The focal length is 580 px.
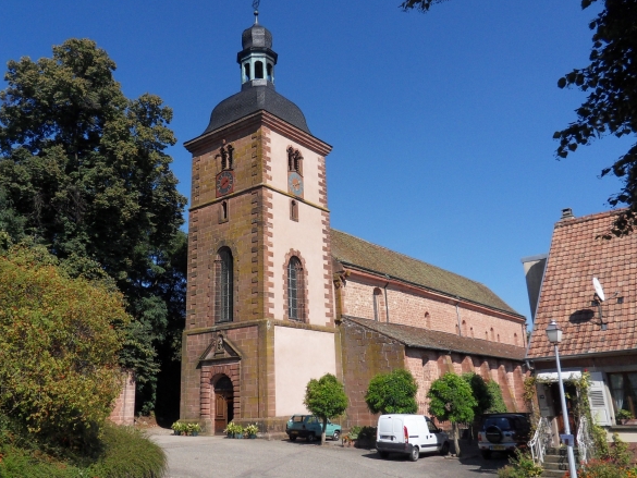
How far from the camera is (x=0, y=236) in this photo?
2203cm

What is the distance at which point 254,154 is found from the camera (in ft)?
89.6

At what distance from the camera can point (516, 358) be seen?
37.4 meters

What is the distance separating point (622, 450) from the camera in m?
14.6

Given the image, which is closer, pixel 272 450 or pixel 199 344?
pixel 272 450

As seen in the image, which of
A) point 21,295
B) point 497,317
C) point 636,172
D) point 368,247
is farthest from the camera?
point 497,317

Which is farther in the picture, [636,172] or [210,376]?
[210,376]

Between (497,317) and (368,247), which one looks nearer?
(368,247)

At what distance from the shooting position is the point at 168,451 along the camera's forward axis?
60.8ft

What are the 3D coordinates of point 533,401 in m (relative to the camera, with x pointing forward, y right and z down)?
(18.37, 6.66, 5.04)

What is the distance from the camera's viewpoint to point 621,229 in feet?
31.5

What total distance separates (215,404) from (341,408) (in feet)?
20.6

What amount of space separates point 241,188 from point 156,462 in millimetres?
16311

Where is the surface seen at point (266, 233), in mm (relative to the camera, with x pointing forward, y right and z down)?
(25982, -2337, -243)

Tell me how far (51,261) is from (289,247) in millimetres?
10159

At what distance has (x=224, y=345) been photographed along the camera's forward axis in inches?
1011

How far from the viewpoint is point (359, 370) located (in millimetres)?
26656

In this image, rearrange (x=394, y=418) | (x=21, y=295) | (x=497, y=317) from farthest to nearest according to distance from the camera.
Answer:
(x=497, y=317), (x=394, y=418), (x=21, y=295)

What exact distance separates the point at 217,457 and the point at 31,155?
1738 centimetres

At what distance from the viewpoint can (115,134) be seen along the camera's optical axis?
89.1 feet

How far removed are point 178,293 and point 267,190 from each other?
1111cm

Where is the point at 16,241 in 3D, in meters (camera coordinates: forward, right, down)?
(24.53, -12.82, 0.09)

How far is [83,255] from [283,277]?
368 inches
